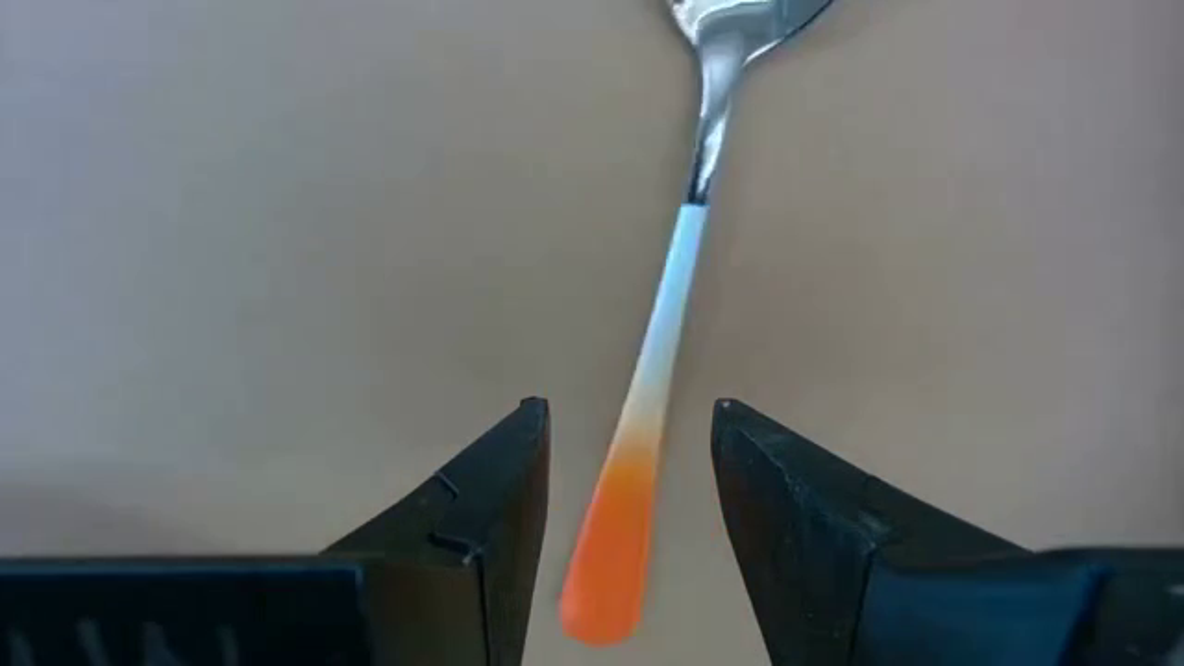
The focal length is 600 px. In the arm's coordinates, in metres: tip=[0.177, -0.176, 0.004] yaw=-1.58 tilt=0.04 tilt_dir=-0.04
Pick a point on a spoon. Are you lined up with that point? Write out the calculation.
Spoon: pixel (670, 352)
Where the gripper would land: (637, 382)
Gap right in the picture ≈ 0.007 m
Gap up in the picture ≈ 0.007 m
Picture right, in the arm's axes = (cos(yaw), sin(yaw)) = (cos(-1.58), sin(-1.58)) = (-0.009, -1.000)
Picture up, in the arm's axes = (-sin(yaw), cos(yaw)) = (1.000, -0.009)
Move = gap right · picture right + gap up · picture up = 0.007 · (-0.009, -1.000) + 0.007 · (1.000, -0.009) = (0.007, -0.007) m
New position = tip + move = (0.177, -0.176) + (0.007, -0.007) = (0.184, -0.183) m
Length of the move = √(0.007² + (-0.007)²) = 0.010 m
Lined up (within 0.02 m)? 0.010 < 0.02, so yes
